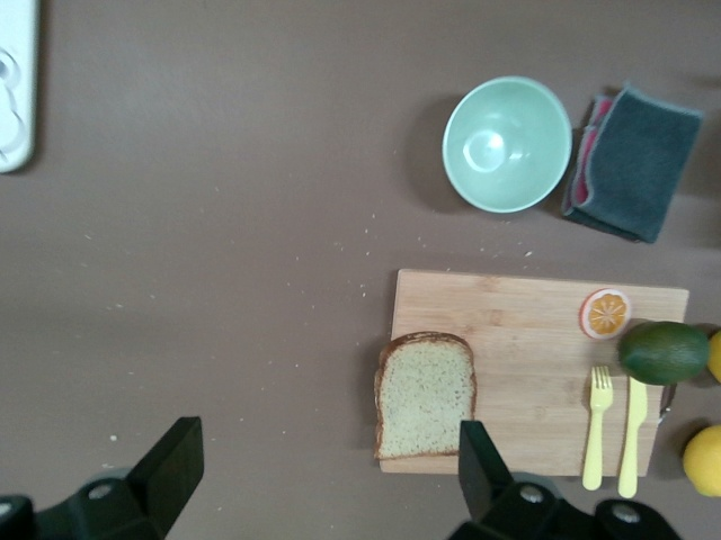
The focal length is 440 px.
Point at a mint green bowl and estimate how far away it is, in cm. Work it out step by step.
Pixel: (507, 137)
Edge pixels: (507, 77), (507, 212)
Size in pixels = 212 - 77 = 135 px
Actual size ~ 12.1 cm
Depth = focal length * actual size / size in pixels = 440 * 12.1 / 135 = 39.4 cm
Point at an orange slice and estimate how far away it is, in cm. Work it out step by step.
Pixel: (606, 308)
Edge pixels: (605, 288), (605, 339)
Size in pixels = 339 - 288 = 51 px
Actual size ~ 5.8 cm
Depth = focal length * actual size / size in pixels = 440 * 5.8 / 51 = 50.0 cm
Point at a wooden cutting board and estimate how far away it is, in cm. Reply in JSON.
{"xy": [534, 353], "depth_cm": 48.3}
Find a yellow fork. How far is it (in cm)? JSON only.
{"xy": [602, 388], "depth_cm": 48.6}
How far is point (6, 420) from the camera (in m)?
0.467
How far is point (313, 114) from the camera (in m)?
0.430
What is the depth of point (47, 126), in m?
0.414
